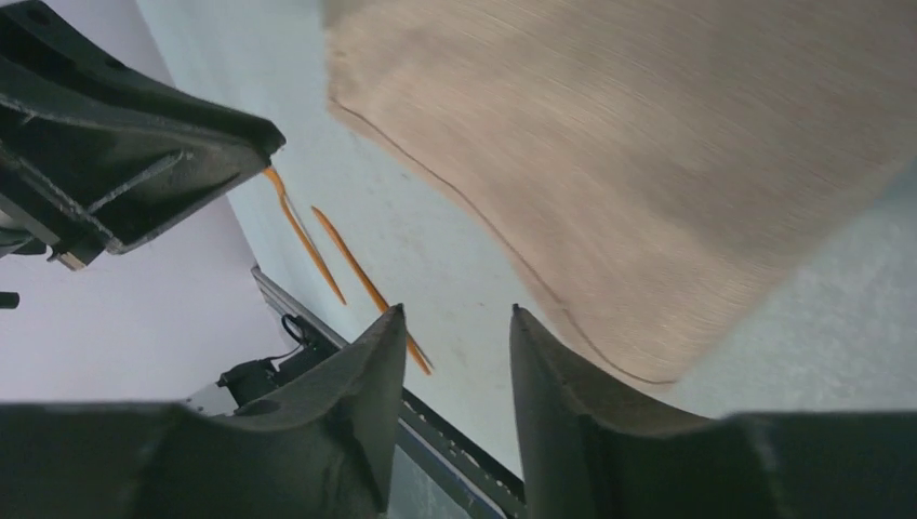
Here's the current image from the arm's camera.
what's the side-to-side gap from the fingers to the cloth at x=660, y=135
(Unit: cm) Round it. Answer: 6 cm right
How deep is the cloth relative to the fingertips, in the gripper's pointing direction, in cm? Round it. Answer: 4 cm
